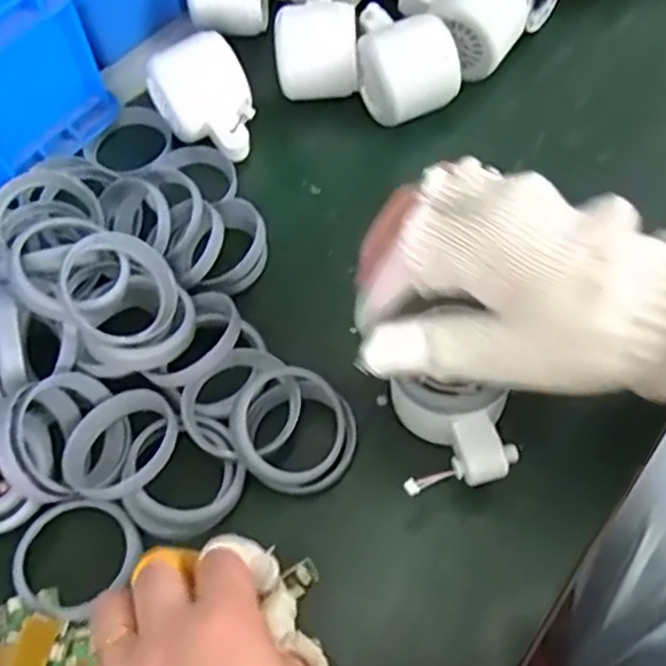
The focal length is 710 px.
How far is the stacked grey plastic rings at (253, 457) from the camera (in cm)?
35.8
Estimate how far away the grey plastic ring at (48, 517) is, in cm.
34.2
